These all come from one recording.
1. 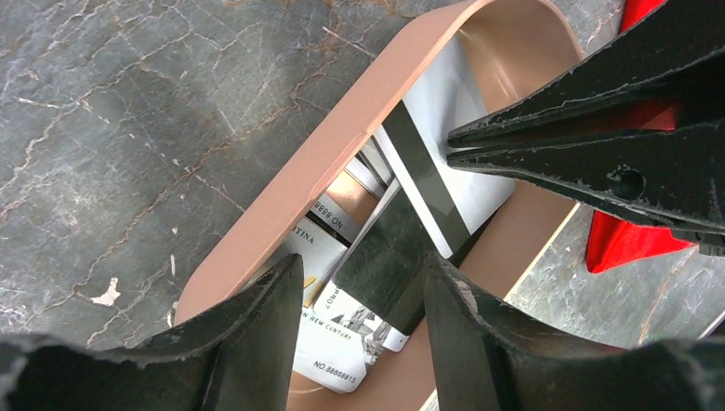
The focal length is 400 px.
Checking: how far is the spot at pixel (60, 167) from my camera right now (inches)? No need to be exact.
5
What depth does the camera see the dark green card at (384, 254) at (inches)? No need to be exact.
7
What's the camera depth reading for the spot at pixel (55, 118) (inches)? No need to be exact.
5
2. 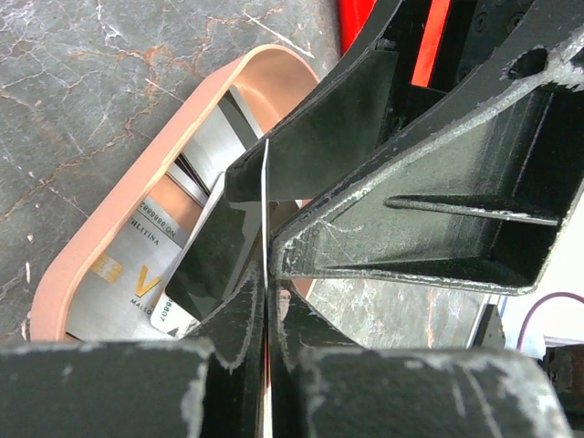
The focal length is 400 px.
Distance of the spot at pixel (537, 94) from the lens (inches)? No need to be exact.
4
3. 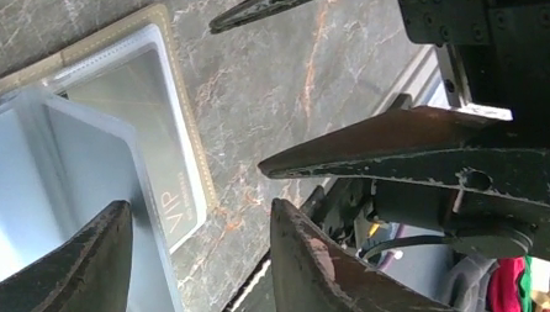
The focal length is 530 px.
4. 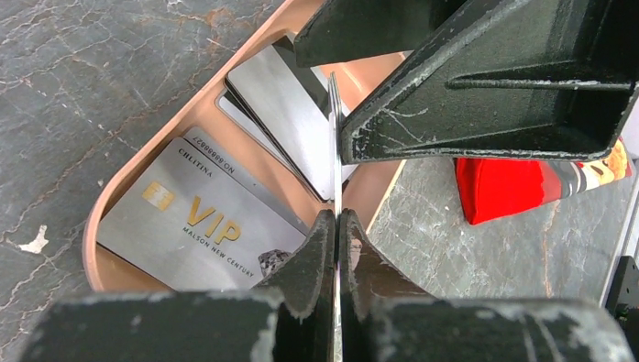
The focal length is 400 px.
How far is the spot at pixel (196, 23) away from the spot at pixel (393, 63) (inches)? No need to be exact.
4
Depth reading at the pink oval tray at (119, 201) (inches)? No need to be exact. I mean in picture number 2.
6
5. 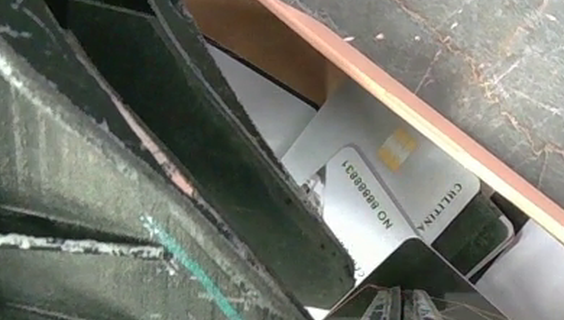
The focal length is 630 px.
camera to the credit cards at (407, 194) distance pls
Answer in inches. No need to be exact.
7
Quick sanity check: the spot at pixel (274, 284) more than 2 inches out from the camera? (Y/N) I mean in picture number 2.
Y
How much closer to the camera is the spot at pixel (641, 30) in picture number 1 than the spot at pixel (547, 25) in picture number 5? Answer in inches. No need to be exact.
3
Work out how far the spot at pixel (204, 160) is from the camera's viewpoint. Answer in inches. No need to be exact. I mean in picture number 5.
6
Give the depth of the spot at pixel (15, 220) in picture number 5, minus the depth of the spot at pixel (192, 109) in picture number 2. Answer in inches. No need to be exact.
-2
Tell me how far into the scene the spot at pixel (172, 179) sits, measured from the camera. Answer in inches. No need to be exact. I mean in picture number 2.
7
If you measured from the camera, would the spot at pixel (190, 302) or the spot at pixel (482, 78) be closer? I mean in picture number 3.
spot at pixel (482, 78)
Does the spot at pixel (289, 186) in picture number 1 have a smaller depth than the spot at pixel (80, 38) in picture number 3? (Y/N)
Y
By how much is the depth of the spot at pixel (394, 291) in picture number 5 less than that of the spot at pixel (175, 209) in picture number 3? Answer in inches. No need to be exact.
4
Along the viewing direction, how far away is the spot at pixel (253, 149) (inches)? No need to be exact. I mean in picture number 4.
8
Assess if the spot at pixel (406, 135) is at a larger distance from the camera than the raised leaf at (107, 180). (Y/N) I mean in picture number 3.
Y
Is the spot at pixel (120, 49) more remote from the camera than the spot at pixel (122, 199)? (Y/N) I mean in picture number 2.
Y
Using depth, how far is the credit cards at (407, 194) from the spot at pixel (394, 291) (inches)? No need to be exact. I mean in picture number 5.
2
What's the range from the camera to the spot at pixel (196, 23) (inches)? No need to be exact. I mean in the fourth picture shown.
8
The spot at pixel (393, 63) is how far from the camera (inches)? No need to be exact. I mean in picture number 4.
9
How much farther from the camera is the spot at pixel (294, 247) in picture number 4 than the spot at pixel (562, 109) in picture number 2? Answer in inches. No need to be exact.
4
